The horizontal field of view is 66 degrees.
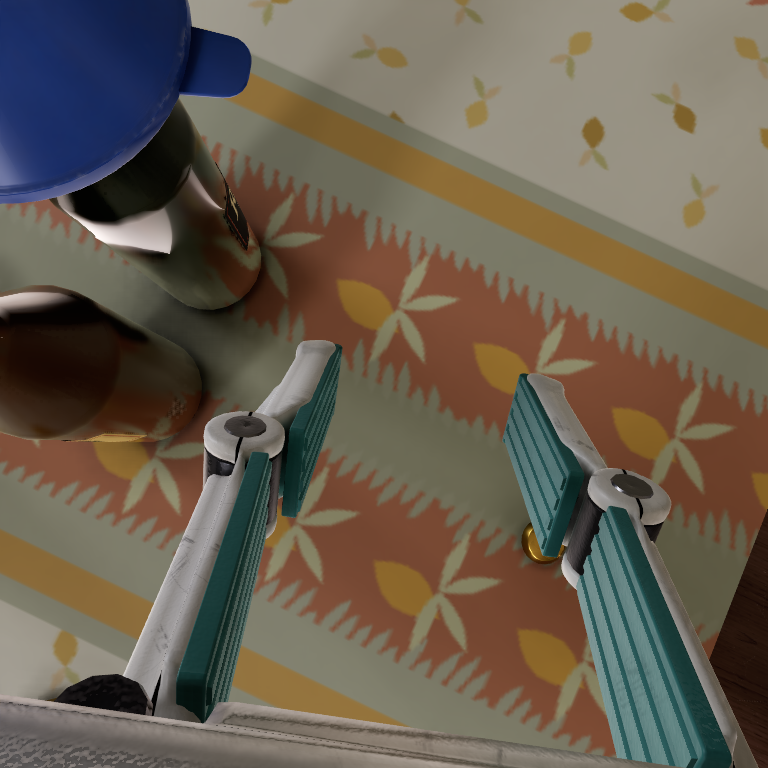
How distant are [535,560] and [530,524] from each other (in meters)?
0.025

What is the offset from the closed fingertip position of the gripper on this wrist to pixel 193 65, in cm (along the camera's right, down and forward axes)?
(-7.4, -11.4, 2.1)

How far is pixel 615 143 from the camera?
1.472 feet

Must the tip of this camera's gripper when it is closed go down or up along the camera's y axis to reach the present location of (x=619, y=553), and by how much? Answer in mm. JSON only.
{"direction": "down", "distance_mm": 21}

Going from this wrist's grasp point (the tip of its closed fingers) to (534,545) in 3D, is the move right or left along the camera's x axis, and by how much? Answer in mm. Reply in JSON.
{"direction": "right", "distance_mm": 92}

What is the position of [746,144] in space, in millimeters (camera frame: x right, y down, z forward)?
(277, -183, 451)

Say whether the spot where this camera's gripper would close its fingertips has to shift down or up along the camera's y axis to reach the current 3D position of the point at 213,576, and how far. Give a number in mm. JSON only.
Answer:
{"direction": "down", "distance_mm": 18}

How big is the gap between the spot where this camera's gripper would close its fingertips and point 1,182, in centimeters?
14.6

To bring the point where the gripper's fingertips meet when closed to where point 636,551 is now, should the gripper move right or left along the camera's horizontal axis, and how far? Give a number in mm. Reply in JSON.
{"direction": "right", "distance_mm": 34}

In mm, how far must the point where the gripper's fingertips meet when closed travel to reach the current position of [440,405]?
254

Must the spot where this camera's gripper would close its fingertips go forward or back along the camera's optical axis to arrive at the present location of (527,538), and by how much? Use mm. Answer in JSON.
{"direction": "forward", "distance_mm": 239}

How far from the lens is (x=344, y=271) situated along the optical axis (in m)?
0.433

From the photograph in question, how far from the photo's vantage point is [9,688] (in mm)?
397

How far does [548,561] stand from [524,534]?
0.024 meters

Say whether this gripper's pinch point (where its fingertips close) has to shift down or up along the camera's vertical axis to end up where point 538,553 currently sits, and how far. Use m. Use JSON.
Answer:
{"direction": "down", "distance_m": 0.107}

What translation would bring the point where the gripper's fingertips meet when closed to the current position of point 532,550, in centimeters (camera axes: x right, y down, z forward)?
(9.1, 10.5, 23.8)

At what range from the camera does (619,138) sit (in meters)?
0.449

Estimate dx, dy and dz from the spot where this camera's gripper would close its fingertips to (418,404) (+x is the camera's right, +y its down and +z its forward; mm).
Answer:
(13, 5, 252)

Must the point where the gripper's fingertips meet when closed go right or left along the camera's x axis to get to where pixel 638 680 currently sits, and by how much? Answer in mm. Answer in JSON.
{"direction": "right", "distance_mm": 28}
